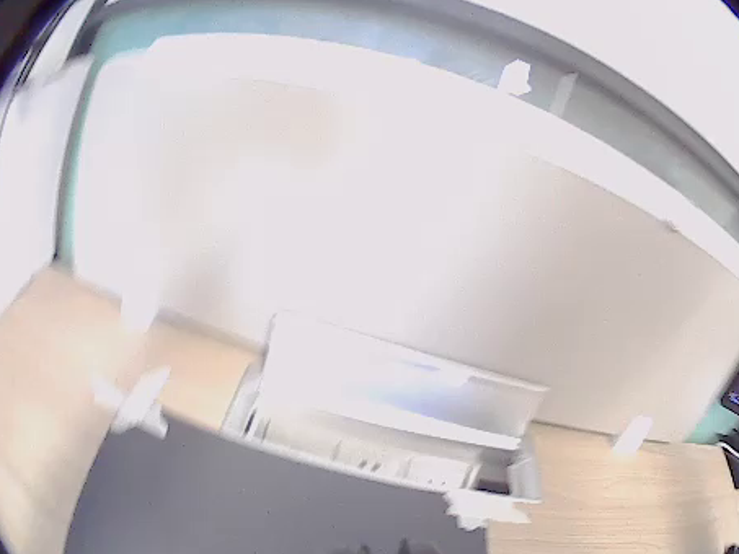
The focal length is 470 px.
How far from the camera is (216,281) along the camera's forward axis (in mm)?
474

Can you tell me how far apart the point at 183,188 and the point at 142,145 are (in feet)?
0.264

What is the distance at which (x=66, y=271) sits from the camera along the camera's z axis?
1.729 feet

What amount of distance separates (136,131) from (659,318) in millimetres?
626

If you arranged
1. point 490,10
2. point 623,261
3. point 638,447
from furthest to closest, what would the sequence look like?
point 638,447, point 623,261, point 490,10

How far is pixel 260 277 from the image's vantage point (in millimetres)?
465

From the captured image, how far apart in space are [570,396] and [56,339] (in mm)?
648

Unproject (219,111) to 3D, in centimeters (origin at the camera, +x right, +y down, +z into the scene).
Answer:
(-14.6, -16.2, 38.5)

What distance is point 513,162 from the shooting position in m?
0.378

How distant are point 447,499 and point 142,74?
0.557 metres

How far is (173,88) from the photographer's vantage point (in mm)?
373

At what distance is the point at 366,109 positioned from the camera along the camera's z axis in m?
0.373

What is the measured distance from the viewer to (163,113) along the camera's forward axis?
38.8 centimetres

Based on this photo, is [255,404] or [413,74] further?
[255,404]

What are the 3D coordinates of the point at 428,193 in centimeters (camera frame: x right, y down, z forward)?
(5.1, -7.5, 40.3)

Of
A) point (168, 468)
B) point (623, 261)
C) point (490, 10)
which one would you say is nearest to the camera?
point (490, 10)

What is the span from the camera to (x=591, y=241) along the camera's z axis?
402 millimetres

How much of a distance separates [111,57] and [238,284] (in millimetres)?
392

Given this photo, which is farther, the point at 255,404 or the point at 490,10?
the point at 255,404

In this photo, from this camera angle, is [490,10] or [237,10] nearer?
[490,10]

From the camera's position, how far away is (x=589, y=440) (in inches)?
20.64

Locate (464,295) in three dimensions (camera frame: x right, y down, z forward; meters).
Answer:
(0.091, 0.018, 0.448)

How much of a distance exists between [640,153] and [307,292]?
1.234 feet
